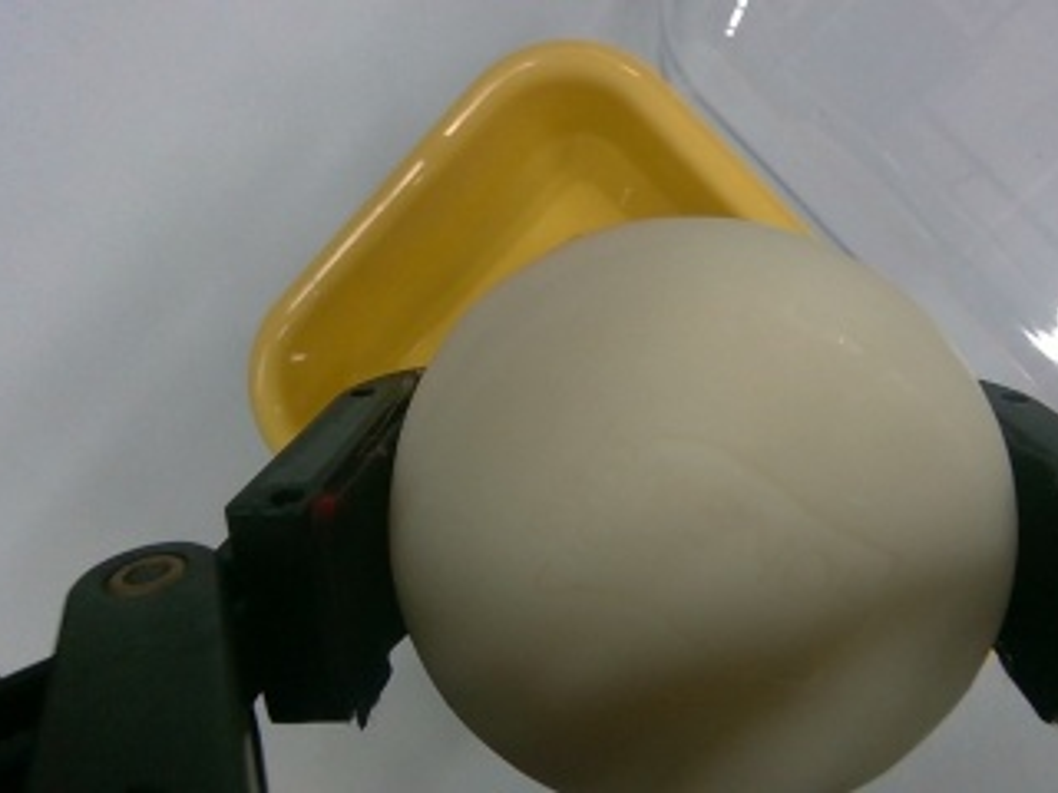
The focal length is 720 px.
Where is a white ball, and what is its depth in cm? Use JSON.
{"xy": [705, 503], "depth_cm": 6.7}
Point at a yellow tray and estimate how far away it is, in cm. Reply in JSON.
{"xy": [570, 150], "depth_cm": 13.6}
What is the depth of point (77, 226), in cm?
16.5
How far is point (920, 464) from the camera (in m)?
0.070
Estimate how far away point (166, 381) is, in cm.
16.7
